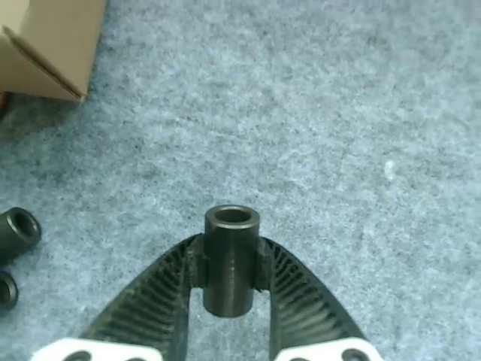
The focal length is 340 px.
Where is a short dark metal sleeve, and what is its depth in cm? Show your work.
Pixel: (231, 236)
Edge pixels: (228, 317), (232, 206)
Apparent size = √((232 − 228)² + (317 − 206)²) = 111 px
Actual size ≈ 3.8 cm
Depth = focal length × actual size / apparent size = 340 × 3.8 / 111 = 11.6 cm
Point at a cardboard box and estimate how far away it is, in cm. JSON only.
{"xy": [49, 37], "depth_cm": 12.0}
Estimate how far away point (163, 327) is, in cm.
8.2
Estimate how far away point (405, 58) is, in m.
0.166
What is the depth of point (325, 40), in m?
0.166
